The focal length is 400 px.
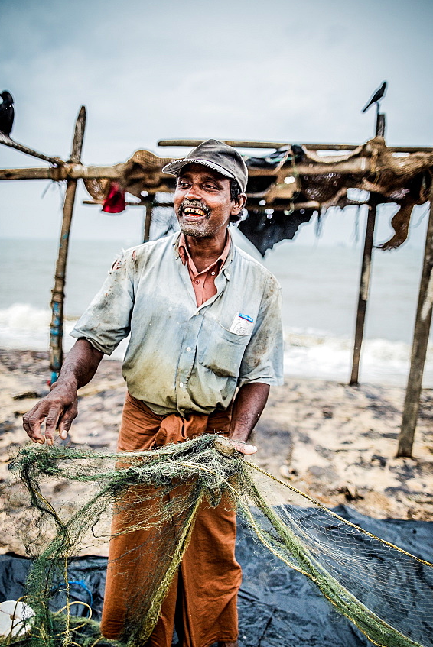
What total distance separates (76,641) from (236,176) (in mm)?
2638

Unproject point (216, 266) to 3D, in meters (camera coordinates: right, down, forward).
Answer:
(0.00, -0.29, 2.09)

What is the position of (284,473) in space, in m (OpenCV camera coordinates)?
(0.71, 1.59, 4.20)

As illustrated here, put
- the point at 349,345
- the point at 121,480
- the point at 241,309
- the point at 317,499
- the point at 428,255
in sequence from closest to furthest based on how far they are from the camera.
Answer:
1. the point at 121,480
2. the point at 241,309
3. the point at 317,499
4. the point at 428,255
5. the point at 349,345

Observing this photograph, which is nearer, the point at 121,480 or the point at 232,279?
the point at 121,480

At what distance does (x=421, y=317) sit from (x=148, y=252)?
378 cm

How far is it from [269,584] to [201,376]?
171 cm

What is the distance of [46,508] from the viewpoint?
164 centimetres

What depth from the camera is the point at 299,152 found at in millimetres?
4586

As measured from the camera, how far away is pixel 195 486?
166 centimetres

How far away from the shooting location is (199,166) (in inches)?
77.5

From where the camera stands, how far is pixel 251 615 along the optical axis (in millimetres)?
2420

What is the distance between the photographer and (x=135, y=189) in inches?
203

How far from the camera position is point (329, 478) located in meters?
4.16

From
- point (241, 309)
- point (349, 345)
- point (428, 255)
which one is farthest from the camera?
point (349, 345)

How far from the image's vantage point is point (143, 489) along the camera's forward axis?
181cm

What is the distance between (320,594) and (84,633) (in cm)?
151

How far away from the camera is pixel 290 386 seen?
7.39m

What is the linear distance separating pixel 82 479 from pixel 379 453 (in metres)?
4.21

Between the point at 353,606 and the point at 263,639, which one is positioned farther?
the point at 263,639

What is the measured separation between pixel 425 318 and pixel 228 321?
11.6ft

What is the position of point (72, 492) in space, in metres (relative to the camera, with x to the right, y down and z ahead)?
(-1.31, 1.54, 3.57)

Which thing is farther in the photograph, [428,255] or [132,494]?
[428,255]
